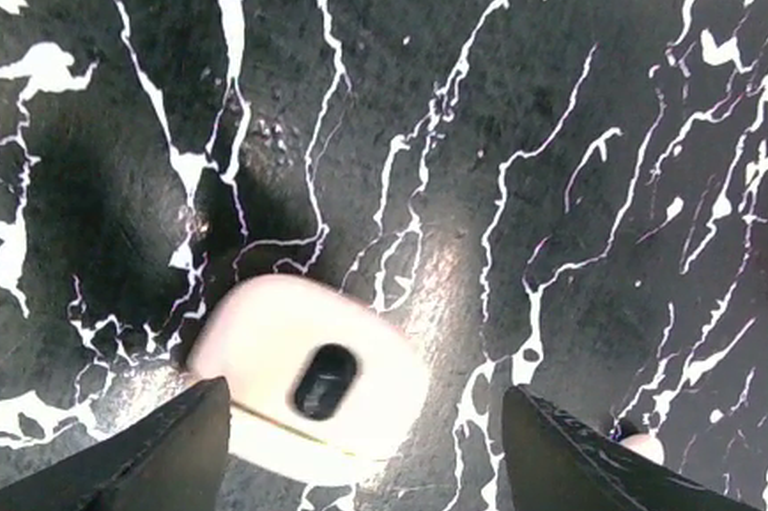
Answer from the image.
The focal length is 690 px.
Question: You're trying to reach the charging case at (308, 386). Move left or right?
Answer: Easy: left.

